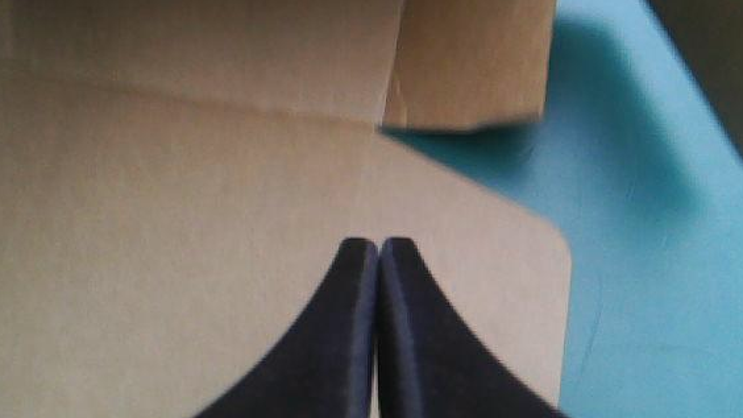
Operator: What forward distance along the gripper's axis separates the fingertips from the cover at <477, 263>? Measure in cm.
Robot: Around 13 cm.
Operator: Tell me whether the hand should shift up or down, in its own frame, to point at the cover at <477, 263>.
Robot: Down.
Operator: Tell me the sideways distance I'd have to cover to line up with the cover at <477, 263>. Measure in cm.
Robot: Right: 4 cm.
